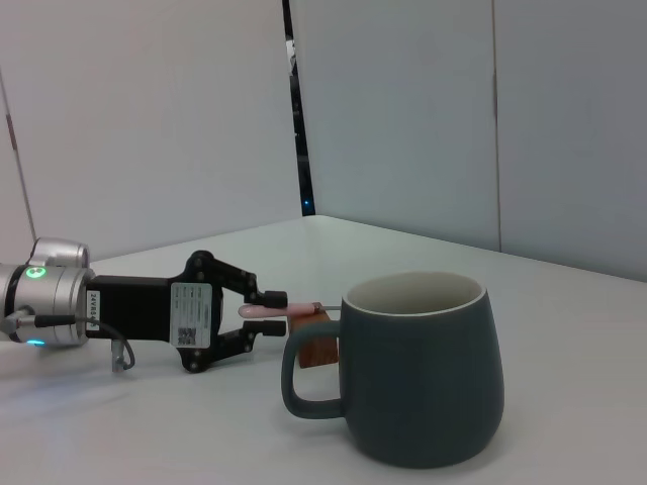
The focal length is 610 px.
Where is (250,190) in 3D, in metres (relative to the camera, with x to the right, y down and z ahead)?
(-0.128, -0.085, 0.976)

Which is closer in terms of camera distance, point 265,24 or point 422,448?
point 422,448

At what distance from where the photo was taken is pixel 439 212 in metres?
0.791

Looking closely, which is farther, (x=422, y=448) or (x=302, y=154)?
(x=302, y=154)

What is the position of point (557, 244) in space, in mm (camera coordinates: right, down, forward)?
(239, 0, 649)

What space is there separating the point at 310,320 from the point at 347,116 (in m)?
0.503

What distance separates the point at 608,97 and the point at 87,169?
0.650 metres

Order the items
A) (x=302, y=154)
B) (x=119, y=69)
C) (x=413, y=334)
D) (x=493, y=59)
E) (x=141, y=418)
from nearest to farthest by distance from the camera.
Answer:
(x=413, y=334) → (x=141, y=418) → (x=493, y=59) → (x=119, y=69) → (x=302, y=154)

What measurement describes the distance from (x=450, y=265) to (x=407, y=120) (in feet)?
0.716

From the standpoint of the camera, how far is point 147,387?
0.459m

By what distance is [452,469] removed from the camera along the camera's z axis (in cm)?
32.7

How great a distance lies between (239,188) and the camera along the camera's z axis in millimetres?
965

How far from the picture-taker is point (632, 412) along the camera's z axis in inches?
14.38

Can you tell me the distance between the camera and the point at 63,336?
1.497 feet

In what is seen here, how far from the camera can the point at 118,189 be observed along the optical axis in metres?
0.871

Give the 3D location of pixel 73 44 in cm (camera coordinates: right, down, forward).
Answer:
(-33.4, -25.9, 80.4)

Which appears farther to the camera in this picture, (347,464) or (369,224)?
(369,224)

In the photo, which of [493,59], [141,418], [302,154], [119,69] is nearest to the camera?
[141,418]

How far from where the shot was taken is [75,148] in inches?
32.72

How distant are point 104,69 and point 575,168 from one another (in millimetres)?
610

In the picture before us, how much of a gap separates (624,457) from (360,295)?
16.3cm

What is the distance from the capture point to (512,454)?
33.6cm

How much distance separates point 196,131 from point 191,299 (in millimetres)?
510
